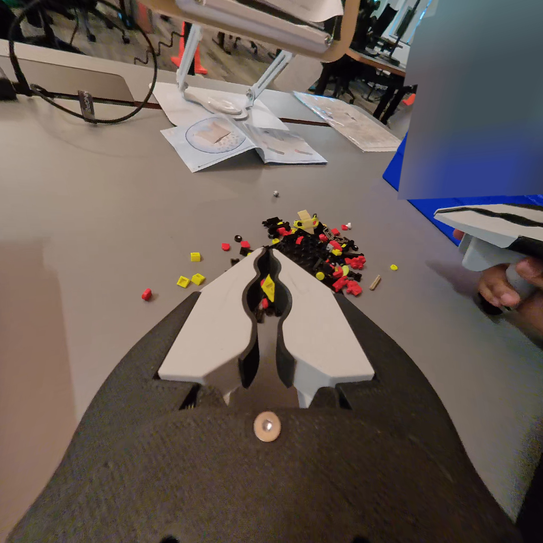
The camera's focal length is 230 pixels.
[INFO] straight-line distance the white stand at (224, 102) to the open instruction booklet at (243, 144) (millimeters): 171
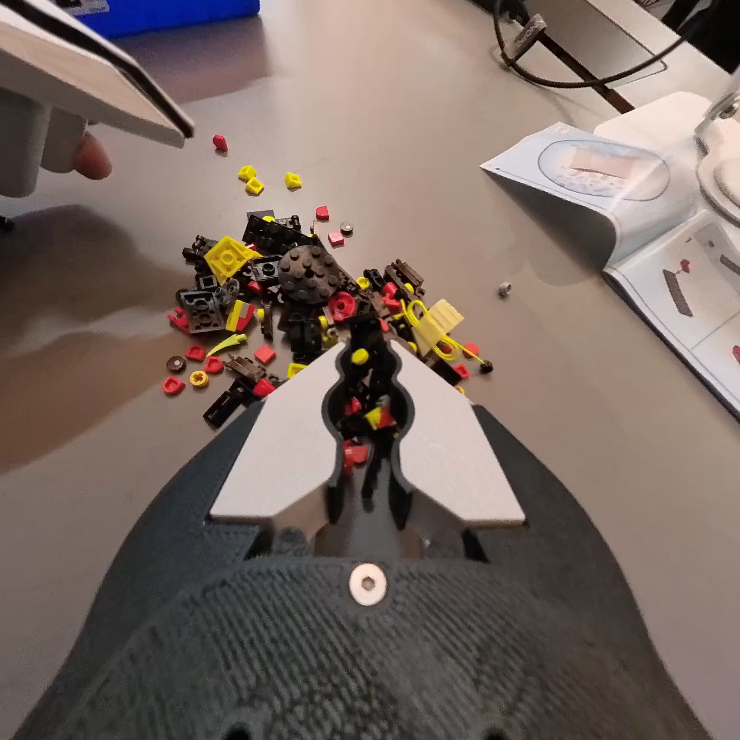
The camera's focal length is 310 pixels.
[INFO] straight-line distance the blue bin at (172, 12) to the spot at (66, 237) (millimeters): 207
